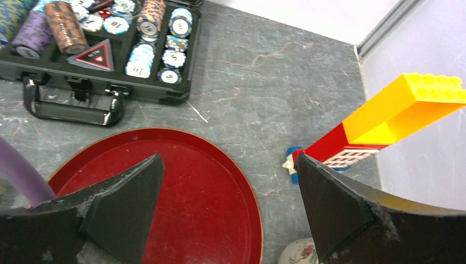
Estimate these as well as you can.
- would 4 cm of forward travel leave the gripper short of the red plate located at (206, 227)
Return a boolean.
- False
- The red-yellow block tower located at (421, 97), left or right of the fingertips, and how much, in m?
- Right 0.173 m.
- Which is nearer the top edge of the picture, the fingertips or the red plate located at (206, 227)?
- The fingertips.
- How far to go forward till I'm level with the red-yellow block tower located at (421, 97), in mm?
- 77 mm.
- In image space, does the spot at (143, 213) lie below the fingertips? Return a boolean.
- True.
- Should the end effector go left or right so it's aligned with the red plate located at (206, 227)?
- Left.
